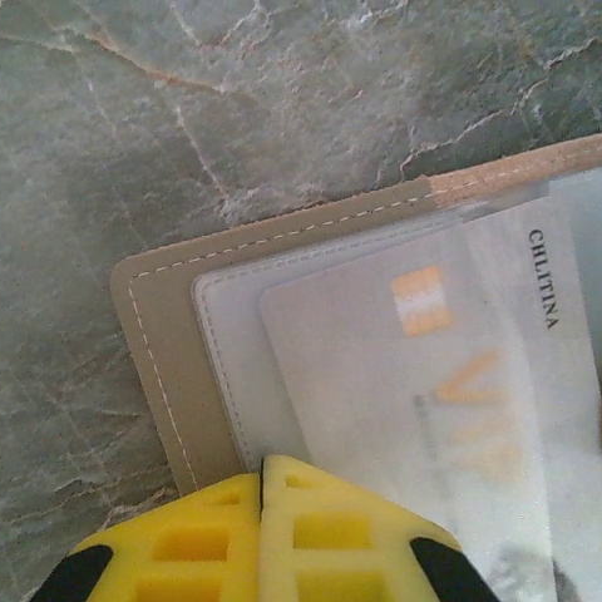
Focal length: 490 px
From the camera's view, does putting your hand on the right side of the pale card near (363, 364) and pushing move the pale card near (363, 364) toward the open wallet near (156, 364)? Yes.
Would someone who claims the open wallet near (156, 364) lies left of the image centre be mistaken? No.
